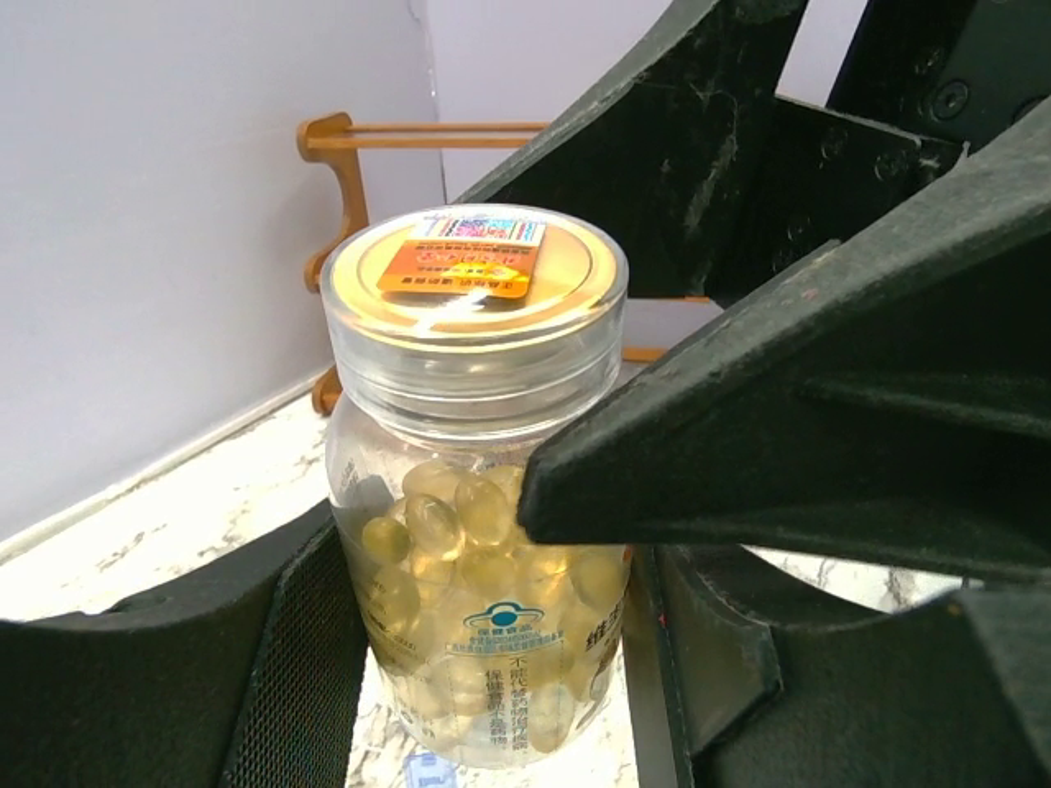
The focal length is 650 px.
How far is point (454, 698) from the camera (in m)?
0.105
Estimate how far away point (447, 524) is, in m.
0.084
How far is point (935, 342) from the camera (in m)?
0.071
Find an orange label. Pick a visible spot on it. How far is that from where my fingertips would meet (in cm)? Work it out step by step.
Where the fingertips would meet: pixel (500, 482), depth ≈ 14.9 cm
Orange label: pixel (486, 253), depth ≈ 8.1 cm
Forward = object depth - fingertip depth = 8.1 - 14.9 = -6.8 cm
Right of the fingertips ≈ 0.2 cm
Down from the fingertips ≈ -3.7 cm
Total distance = √(forward² + right² + down²) = √((-6.8)² + 0.2² + (-3.7)²) = 7.7 cm
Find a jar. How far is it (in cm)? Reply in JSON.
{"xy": [477, 316], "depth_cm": 7.0}
